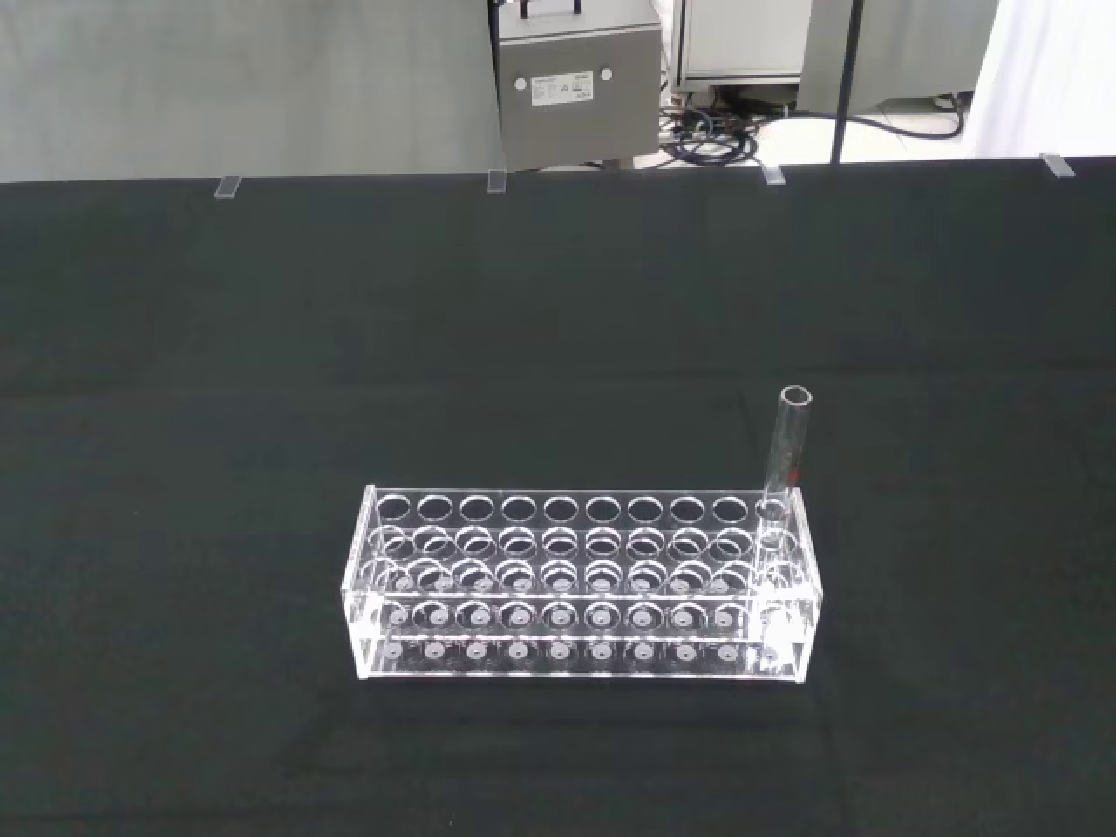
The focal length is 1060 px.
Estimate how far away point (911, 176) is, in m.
1.04
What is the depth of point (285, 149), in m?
1.68
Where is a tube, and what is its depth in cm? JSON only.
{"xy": [792, 455], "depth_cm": 56.1}
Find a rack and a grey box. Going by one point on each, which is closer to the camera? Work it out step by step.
Rack: pixel (585, 585), depth ≈ 59.2 cm
Grey box: pixel (578, 88), depth ≈ 183.4 cm
Depths: 59.2 < 183.4
Closer: rack
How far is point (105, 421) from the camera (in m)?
0.77
